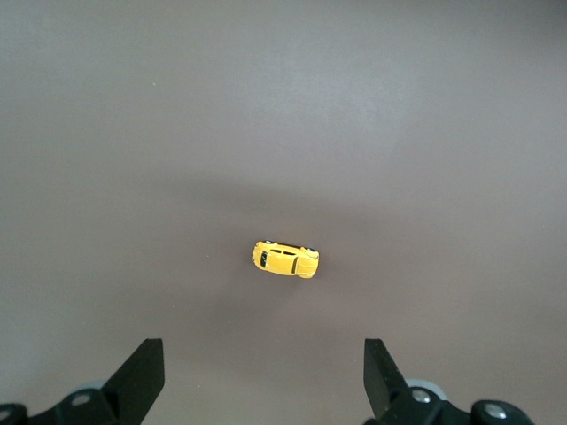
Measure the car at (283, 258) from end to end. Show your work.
Real size ≈ 10.6 cm
Endpoints: (252, 253), (317, 265)
Size in the image = √((317 − 252)² + (265 − 253)²) = 66 px
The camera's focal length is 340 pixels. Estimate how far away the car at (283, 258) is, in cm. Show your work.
Distance = focal length × real size / size in the image = 340 × 10.6 / 66 = 54.6 cm
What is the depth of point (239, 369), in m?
0.624
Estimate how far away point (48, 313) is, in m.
0.625
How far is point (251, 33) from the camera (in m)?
0.498
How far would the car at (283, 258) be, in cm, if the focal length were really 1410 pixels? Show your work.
Distance = focal length × real size / size in the image = 1410 × 10.6 / 66 = 226.5 cm
